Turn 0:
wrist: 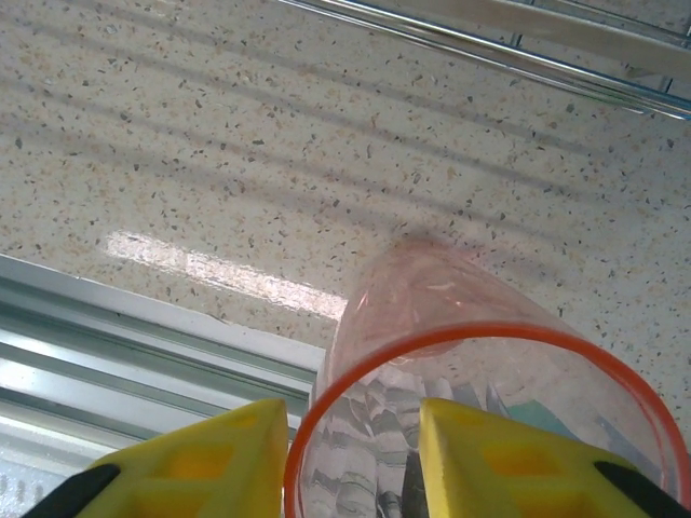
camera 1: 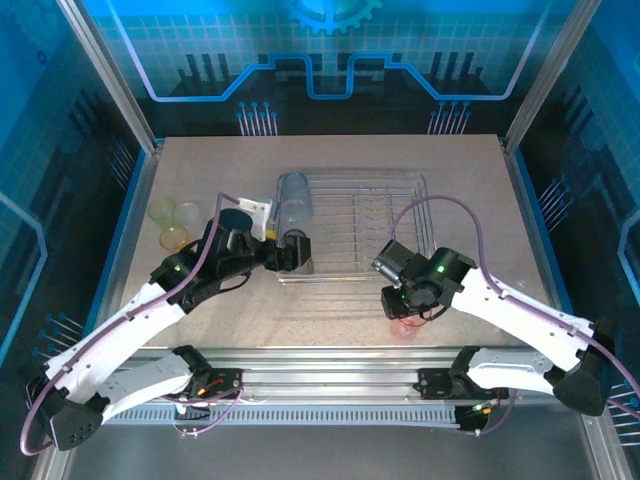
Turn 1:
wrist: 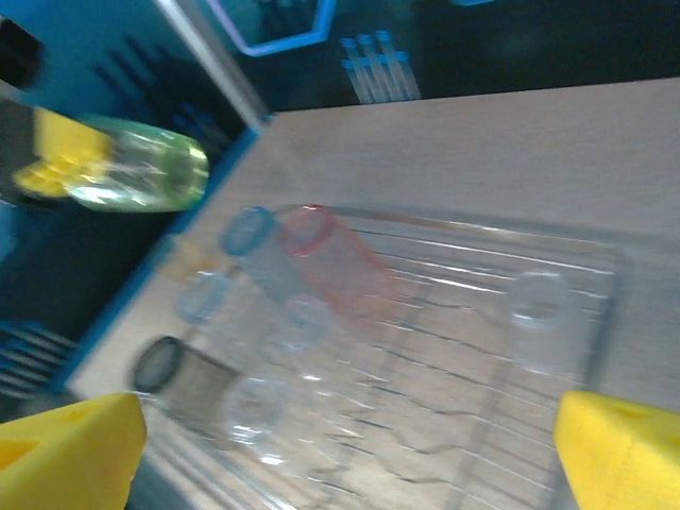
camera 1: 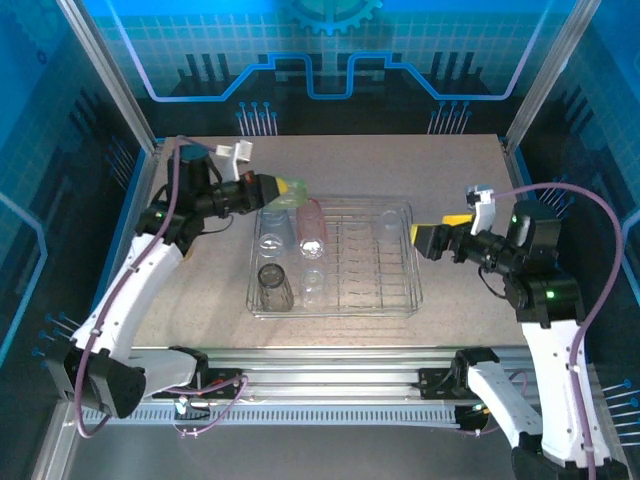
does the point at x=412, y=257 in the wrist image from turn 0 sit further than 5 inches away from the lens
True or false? true
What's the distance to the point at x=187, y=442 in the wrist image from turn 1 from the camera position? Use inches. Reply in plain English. About 21.0 inches from the camera.
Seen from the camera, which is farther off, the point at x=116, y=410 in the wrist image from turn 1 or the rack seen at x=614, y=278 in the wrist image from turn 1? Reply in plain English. The rack seen at x=614, y=278 in the wrist image from turn 1, I'd say.
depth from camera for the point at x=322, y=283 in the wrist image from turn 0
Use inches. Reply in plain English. Looks like 8.8 inches.
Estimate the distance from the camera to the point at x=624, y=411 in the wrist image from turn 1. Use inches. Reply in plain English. Depth: 3.1 inches.
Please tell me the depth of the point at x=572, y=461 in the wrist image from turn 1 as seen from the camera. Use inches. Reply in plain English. 3.4 inches or so.
